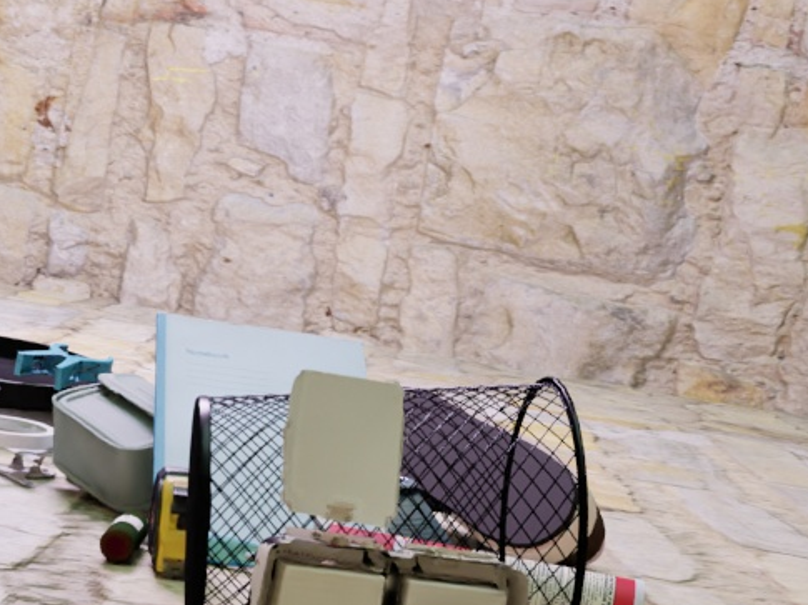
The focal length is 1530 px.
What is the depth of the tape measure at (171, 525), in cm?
106.4
